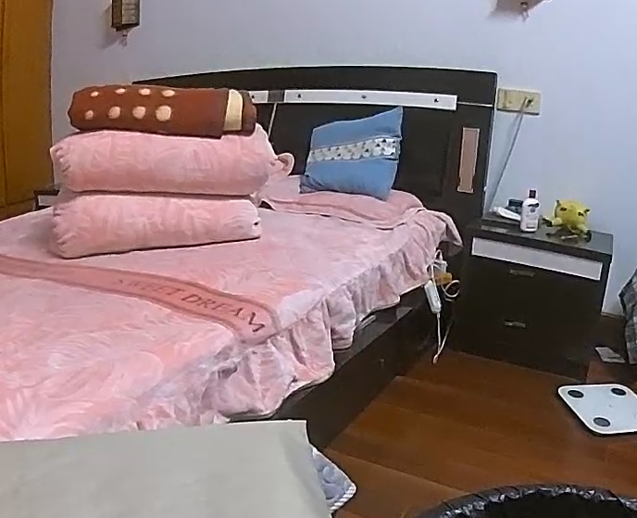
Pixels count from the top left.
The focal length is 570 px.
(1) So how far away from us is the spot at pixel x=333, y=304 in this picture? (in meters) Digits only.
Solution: 1.372
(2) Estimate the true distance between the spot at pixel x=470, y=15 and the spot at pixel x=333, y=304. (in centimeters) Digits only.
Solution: 145.4
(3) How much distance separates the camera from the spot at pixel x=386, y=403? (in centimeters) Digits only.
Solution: 164.3
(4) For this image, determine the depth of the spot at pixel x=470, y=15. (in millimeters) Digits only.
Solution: 2113
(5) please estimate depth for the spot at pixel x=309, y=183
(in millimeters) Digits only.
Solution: 2201
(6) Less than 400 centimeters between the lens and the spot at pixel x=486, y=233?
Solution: Yes.
